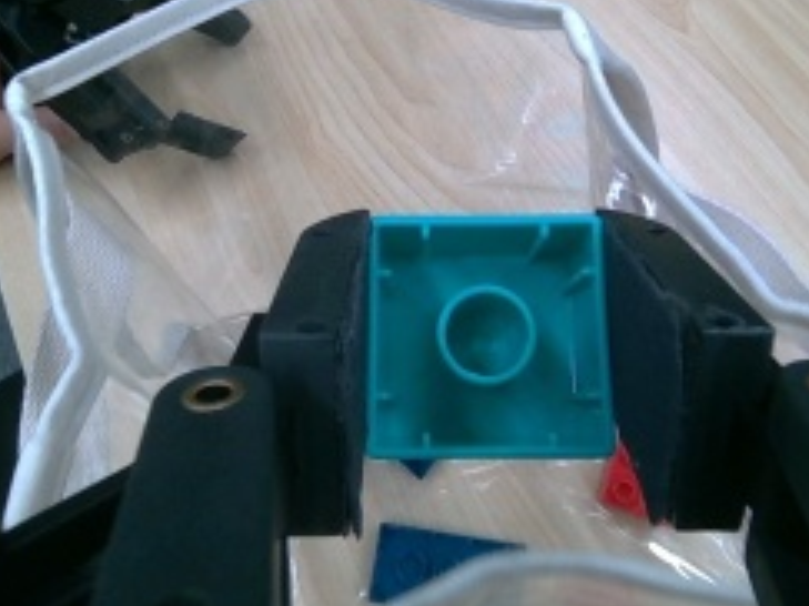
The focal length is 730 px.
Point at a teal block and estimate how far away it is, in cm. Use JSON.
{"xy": [484, 337], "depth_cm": 9.6}
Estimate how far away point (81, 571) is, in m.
0.062
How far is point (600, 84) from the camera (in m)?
0.180
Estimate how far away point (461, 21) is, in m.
0.444
